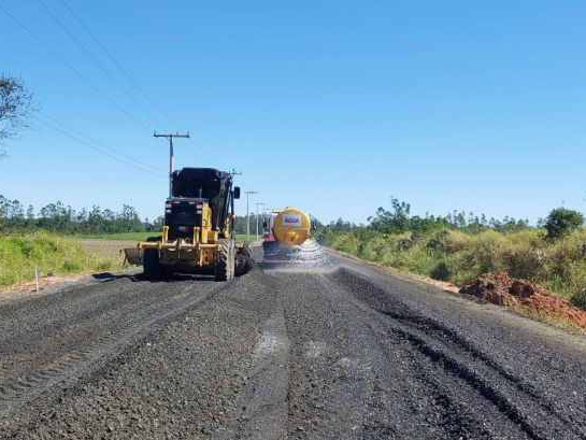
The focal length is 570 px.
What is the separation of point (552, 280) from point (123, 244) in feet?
159

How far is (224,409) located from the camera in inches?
227

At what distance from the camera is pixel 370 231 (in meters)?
59.1

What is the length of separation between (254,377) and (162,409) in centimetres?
177

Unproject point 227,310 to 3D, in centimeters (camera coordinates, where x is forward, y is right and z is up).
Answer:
(1170, -134, -185)

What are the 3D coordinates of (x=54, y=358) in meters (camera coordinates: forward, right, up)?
(7.23, -3.03, -1.76)

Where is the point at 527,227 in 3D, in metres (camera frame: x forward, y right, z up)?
(30.96, 12.57, -0.41)

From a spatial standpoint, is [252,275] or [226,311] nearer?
[226,311]

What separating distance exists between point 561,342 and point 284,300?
21.9ft

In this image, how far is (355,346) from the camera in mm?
8931

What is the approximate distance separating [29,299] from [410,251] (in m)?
26.4

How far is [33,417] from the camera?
4972 millimetres

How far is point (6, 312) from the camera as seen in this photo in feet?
36.8

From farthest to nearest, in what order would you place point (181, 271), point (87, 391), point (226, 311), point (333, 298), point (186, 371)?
point (181, 271) → point (333, 298) → point (226, 311) → point (186, 371) → point (87, 391)

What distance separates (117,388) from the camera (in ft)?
19.1

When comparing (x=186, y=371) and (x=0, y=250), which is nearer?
(x=186, y=371)

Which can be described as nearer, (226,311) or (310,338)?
(310,338)

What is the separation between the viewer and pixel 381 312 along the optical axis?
12987 millimetres

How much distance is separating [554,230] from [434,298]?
7722mm

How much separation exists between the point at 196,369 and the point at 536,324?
806cm

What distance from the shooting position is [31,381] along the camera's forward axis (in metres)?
6.21

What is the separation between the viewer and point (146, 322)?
9991 millimetres

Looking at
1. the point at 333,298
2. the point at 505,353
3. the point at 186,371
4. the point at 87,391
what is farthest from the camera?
the point at 333,298
